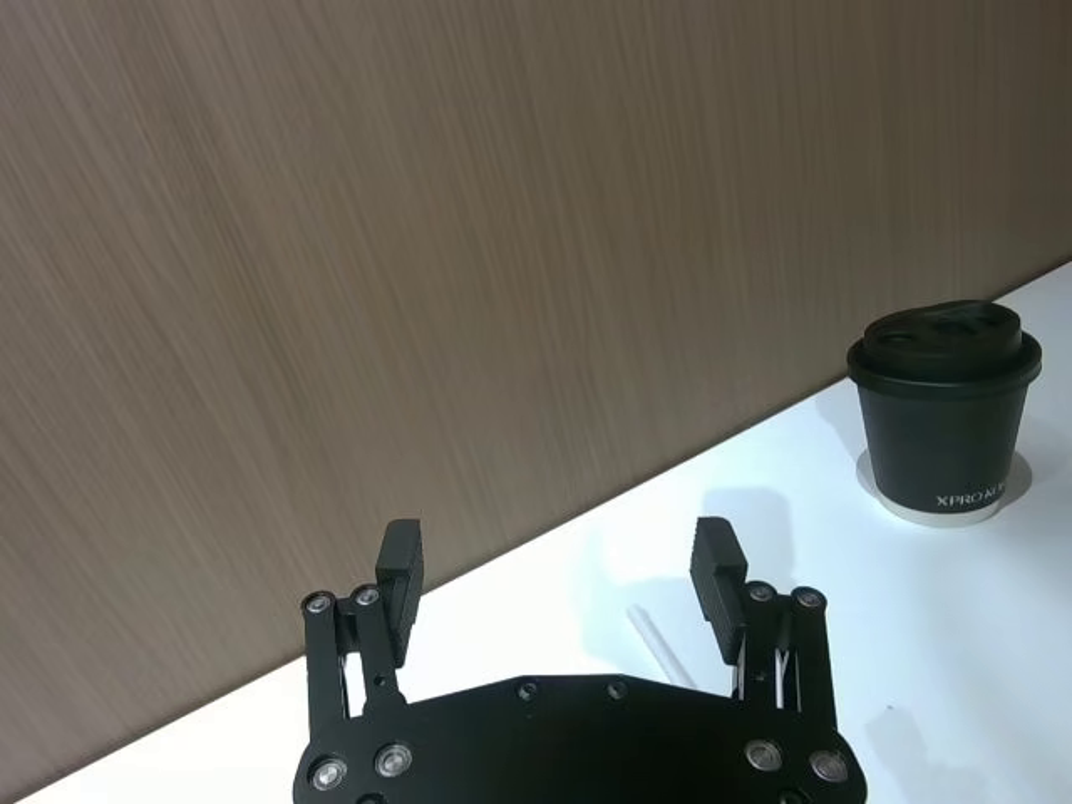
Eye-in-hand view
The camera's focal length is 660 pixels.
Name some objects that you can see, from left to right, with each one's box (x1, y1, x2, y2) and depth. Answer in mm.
- white stick: [626, 605, 697, 688]; 366 mm
- black paper cup: [848, 302, 1042, 526]; 314 mm

